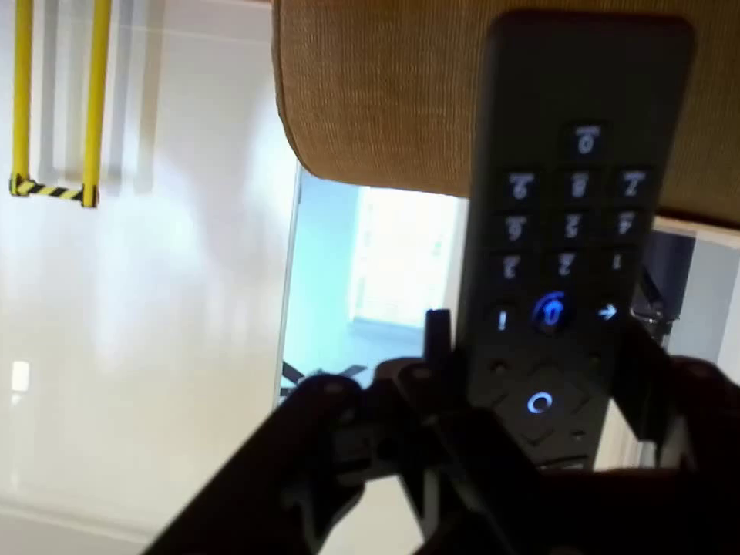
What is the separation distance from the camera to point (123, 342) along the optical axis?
2659 mm

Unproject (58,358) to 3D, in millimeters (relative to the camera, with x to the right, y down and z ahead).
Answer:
(-1438, 375, 2768)

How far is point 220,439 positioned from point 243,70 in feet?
5.204

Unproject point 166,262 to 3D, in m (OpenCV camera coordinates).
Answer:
(-0.884, -0.065, 2.561)

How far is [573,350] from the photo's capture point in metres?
0.141

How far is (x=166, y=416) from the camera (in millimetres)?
2635

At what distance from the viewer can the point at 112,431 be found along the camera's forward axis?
2.723 meters

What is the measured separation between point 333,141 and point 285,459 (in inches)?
20.19

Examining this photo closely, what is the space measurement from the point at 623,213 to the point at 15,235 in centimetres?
314.3

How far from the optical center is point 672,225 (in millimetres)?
566

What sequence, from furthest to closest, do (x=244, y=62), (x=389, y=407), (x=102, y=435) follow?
(x=102, y=435)
(x=244, y=62)
(x=389, y=407)

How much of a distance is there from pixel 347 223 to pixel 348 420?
244.6 cm

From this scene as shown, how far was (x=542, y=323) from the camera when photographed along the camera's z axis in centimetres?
13.7

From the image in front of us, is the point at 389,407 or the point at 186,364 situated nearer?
the point at 389,407

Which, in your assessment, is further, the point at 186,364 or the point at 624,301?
the point at 186,364

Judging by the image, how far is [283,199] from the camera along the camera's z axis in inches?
92.79

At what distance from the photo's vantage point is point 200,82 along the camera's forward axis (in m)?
2.443

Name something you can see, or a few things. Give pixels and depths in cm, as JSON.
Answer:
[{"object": "remote", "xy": [570, 207], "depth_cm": 12.7}]
